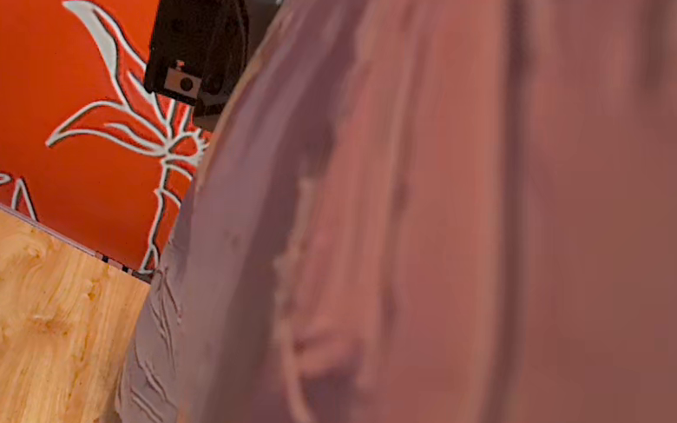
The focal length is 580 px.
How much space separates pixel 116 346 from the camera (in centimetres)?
57.6

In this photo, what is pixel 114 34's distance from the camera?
2.227ft

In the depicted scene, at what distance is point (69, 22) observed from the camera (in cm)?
66.1

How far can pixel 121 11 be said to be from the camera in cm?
67.2
